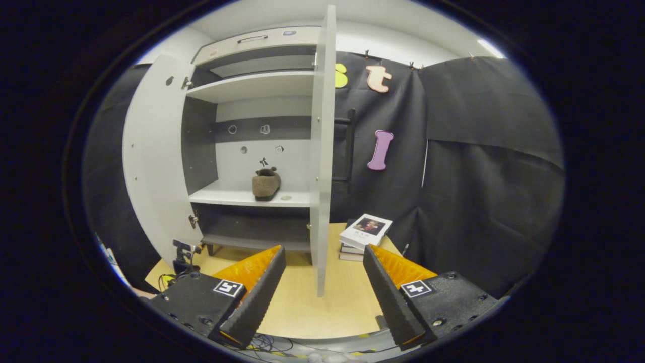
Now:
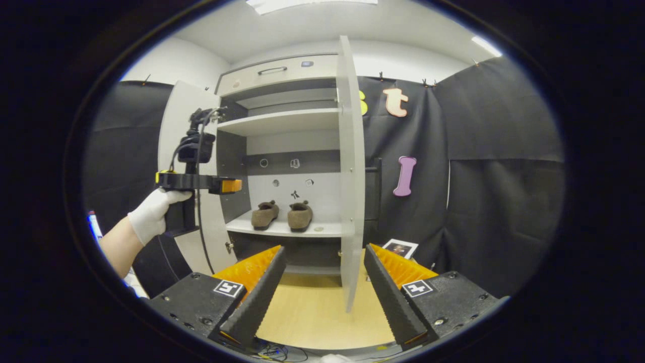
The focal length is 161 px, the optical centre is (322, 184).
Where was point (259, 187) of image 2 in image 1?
[226, 155]
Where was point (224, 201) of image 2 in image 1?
[188, 170]
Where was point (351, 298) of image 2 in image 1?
[322, 278]
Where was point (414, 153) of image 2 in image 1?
[392, 128]
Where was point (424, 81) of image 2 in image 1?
[411, 64]
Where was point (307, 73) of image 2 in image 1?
[288, 41]
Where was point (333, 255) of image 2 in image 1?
[301, 228]
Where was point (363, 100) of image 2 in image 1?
[343, 72]
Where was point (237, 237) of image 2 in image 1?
[201, 209]
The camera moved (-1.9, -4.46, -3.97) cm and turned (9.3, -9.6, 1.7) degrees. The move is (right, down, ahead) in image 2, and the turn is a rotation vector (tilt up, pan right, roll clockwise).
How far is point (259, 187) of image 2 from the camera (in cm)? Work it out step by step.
Same point in image 1: (226, 155)
Lens distortion: too large to triangulate
Depth ≈ 81.6 cm
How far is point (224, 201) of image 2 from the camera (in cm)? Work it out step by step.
Same point in image 1: (188, 170)
Lens distortion: too large to triangulate
Depth ≈ 57.1 cm
